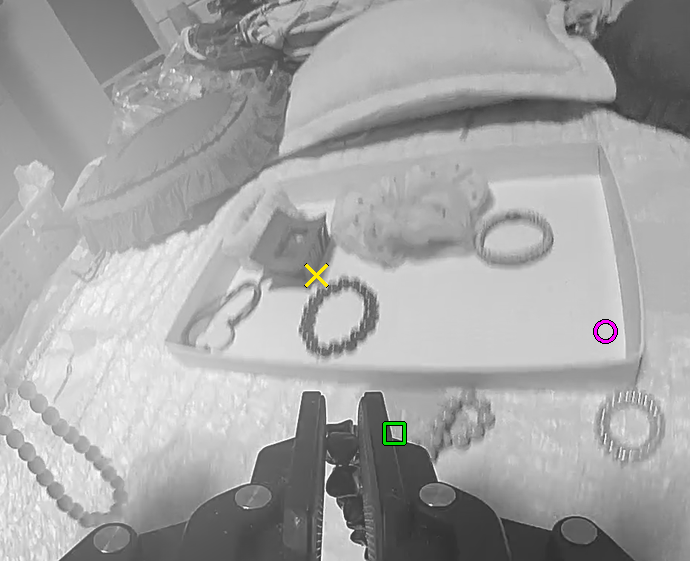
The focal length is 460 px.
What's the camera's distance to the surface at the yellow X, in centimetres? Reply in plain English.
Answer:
The distance between the lens and the surface at the yellow X is 37.4 centimeters.
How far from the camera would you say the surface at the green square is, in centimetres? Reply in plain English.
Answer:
Along the camera's viewing axis, the surface at the green square is 25.4 centimeters out.
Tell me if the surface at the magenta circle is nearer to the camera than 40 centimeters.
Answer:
yes
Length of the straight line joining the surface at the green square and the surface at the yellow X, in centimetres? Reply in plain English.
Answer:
In the real scene, the surface at the green square and the surface at the yellow X are separated by 16.0 centimeters, point to point.
